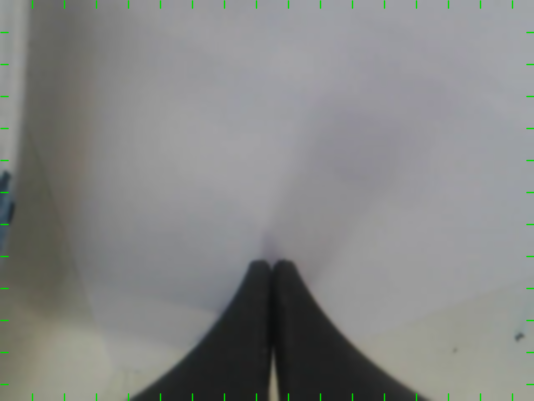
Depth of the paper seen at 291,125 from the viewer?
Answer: Approximately 0.123 metres
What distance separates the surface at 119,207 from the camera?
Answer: Approximately 0.118 metres
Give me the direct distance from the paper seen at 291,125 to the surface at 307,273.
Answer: Approximately 0.045 metres
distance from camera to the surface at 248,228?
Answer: Approximately 0.123 metres
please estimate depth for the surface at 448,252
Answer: Approximately 0.132 metres
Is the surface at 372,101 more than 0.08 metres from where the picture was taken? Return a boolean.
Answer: True
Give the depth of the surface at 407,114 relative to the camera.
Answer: Approximately 0.128 metres
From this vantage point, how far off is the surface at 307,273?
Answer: Approximately 0.126 metres
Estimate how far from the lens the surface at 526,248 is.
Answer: Approximately 0.135 metres
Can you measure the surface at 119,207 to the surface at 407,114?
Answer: Approximately 0.091 metres
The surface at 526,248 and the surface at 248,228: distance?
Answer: Approximately 0.091 metres
